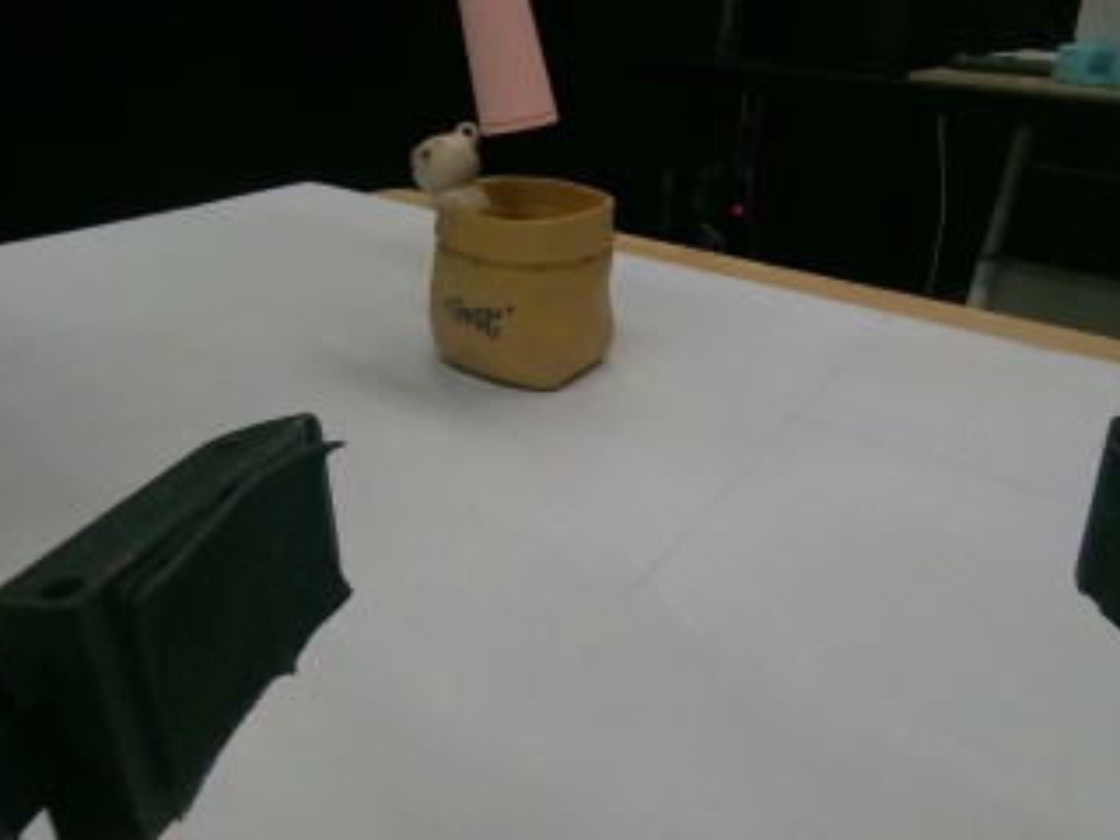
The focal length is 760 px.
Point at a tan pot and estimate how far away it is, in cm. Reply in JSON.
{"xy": [523, 285], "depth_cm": 31.2}
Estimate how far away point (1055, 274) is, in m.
1.549
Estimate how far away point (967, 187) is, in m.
1.562
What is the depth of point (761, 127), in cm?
193.0
